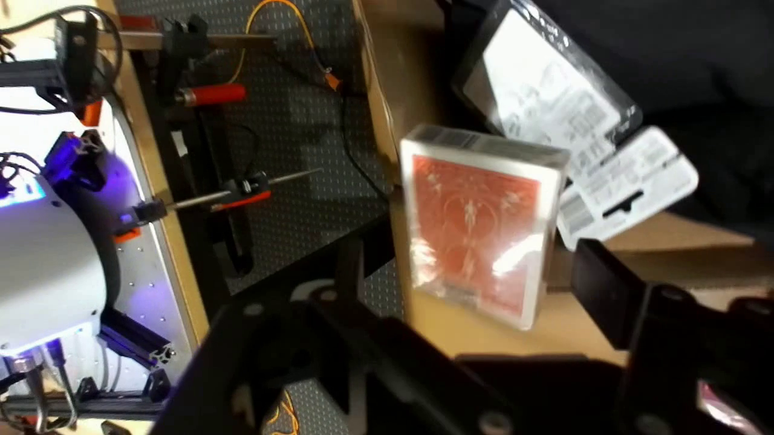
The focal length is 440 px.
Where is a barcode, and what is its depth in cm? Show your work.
Location: (576, 215)
Opposite edges: (567, 200), (583, 228)
Size in the image = sqrt((583 - 567)**2 + (228 - 200)**2) = 32 px
True size ~ 2.3 cm
Distance = focal length * true size / size in the image = 440 * 2.3 / 32 = 31.6 cm
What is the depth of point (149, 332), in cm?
49.5
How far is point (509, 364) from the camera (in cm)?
9.6
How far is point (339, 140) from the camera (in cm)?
121.1
